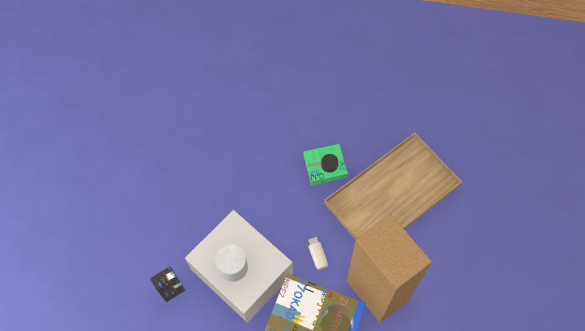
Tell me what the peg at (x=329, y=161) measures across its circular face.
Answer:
Approximately 1 in.
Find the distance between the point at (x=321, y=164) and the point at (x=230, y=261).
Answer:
Approximately 10 in.
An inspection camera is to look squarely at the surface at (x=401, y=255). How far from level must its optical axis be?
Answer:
Approximately 90°.
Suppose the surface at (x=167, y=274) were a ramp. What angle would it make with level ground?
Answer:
Approximately 0°.
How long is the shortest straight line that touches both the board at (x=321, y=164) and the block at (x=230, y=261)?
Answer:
Approximately 5 in.
